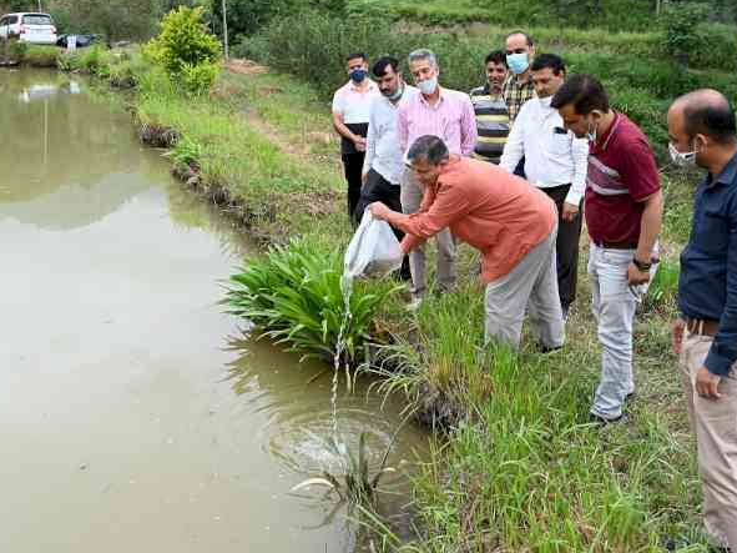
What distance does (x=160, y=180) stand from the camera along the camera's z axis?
389 inches

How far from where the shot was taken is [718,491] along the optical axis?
243cm

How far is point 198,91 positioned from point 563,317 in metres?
11.5

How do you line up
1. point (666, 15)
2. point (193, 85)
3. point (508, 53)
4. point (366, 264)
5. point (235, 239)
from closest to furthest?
1. point (366, 264)
2. point (508, 53)
3. point (235, 239)
4. point (193, 85)
5. point (666, 15)

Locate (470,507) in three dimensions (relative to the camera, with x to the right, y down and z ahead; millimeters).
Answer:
(400, 905, 2990)

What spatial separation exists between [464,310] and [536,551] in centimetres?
190

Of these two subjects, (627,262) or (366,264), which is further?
(366,264)

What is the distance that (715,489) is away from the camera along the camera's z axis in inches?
96.5

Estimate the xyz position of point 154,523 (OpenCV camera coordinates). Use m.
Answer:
(-0.98, 1.12, 3.41)

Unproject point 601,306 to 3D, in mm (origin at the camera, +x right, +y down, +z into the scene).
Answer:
(1006, 129, 3300)

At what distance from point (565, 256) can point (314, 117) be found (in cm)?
911

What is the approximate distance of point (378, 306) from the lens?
4729 millimetres

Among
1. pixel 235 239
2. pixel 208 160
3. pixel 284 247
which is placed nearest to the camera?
pixel 284 247

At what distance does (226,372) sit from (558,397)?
7.28 ft

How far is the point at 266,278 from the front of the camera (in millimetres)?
5168

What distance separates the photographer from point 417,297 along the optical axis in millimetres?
4875

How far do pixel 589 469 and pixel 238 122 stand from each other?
31.2ft

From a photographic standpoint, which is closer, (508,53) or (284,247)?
(508,53)

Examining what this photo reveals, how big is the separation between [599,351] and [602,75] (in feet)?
51.8

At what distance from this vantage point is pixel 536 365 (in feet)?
12.3

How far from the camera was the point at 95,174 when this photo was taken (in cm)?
1019

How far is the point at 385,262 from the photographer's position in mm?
4061

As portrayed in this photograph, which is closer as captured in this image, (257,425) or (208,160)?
(257,425)
